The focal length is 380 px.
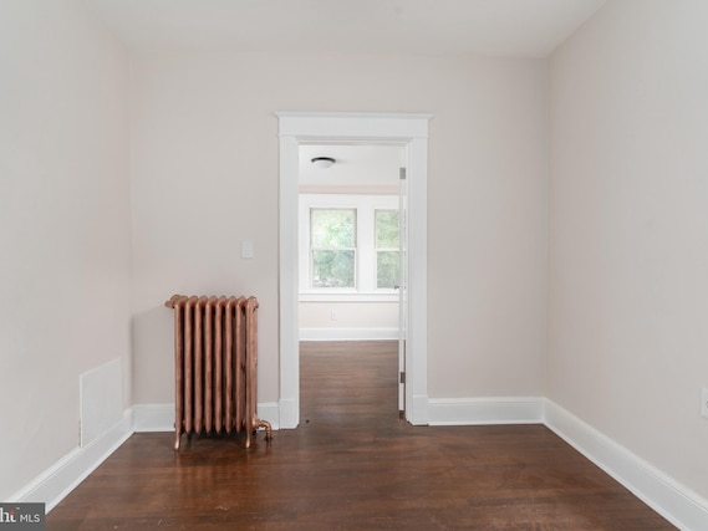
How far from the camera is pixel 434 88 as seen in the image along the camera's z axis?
2.63m

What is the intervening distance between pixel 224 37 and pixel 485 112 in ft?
5.92

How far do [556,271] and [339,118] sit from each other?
71.8 inches

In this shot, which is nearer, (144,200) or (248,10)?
(248,10)

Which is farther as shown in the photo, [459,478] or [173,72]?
[173,72]

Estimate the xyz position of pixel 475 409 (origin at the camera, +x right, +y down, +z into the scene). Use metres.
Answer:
(0.87, 1.03, 2.69)

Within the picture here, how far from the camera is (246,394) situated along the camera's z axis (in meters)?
2.37

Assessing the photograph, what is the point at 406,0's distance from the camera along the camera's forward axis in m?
2.05

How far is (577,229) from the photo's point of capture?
92.6 inches

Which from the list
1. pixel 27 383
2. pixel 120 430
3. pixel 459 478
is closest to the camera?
pixel 27 383

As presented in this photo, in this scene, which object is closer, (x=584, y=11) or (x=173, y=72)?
(x=584, y=11)

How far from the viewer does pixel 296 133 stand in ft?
8.46

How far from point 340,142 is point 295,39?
0.69 metres

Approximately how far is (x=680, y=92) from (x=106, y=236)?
3045 millimetres

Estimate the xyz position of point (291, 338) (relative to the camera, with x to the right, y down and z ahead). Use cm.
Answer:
(-43, 51, 263)

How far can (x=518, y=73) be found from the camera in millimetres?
2652

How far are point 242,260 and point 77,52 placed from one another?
143 centimetres

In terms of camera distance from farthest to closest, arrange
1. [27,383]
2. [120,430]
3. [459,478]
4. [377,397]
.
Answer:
[377,397] → [120,430] → [459,478] → [27,383]

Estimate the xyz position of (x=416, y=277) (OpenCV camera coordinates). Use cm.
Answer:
(44, 9, 265)

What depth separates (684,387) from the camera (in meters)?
1.65

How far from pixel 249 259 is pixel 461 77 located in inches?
76.4

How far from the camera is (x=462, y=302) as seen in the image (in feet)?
8.80

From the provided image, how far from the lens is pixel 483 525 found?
5.43 ft
